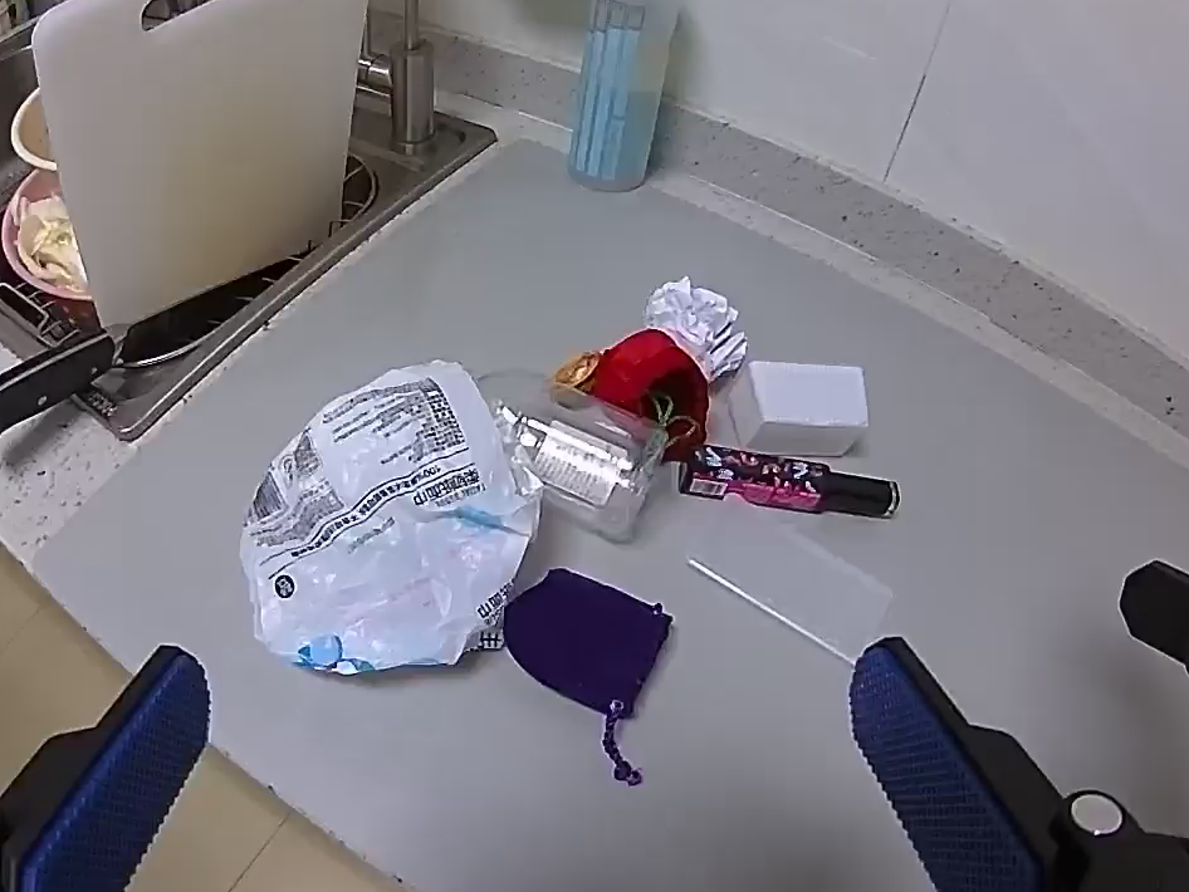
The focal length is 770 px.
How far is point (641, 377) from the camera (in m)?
0.392
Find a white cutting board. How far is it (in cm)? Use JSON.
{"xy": [211, 101], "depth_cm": 39.3}
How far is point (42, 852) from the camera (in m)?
0.061
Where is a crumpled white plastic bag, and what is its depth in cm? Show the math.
Position in the image: (387, 515)
Endpoints: (240, 551), (542, 494)
Size in pixels = √((542 - 240)² + (551 - 494)²) = 307 px
Real size ≈ 14.0 cm
Distance from the camera = focal length × real size / size in pixels = 770 × 14.0 / 307 = 35.1 cm
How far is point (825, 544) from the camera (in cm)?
39.9
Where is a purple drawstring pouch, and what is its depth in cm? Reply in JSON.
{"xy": [588, 641], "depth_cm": 33.6}
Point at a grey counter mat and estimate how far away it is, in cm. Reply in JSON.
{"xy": [965, 402], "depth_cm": 47.8}
